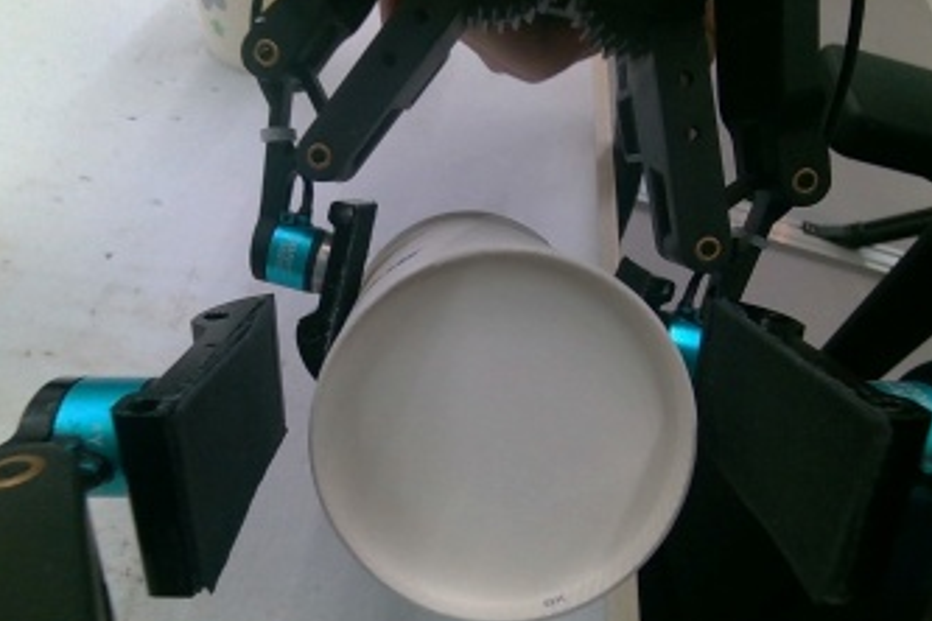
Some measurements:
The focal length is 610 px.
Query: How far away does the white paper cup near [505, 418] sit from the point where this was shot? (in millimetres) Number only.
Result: 81
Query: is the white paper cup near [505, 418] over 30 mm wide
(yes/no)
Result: Yes
